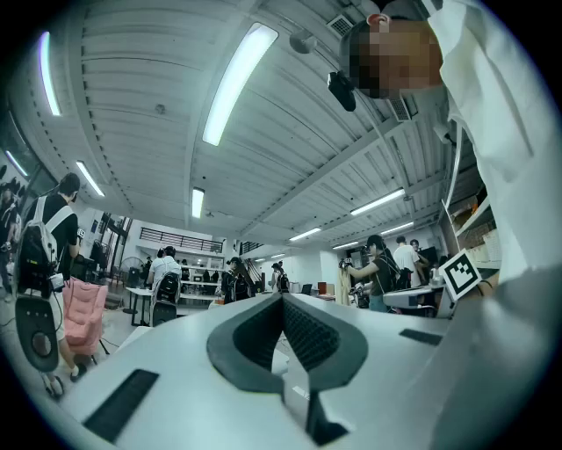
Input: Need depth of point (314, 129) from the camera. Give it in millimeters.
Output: Roughly 1482 mm.
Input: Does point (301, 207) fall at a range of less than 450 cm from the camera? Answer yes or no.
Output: yes
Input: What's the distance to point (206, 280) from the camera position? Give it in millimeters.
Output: It's about 3432 mm away.
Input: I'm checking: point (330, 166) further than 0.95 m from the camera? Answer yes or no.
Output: yes
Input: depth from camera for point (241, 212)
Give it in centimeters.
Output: 351.2 cm from the camera.
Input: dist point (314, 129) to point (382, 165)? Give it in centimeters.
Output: About 148.0 cm, straight-line.
